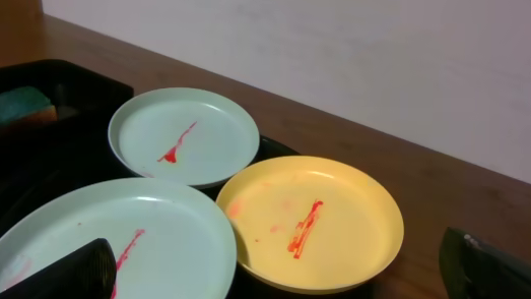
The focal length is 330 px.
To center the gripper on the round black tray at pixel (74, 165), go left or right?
Left.
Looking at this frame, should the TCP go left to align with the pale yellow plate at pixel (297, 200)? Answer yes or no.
No.
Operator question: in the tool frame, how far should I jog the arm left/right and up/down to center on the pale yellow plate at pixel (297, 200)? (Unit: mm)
Right 32 millimeters, down 141 millimeters.
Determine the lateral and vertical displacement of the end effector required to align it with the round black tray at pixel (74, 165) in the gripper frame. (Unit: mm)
Left 217 millimeters, down 107 millimeters.
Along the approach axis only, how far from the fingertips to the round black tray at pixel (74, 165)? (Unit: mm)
About 249 millimeters.
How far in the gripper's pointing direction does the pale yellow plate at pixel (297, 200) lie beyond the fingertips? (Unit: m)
About 0.232 meters.
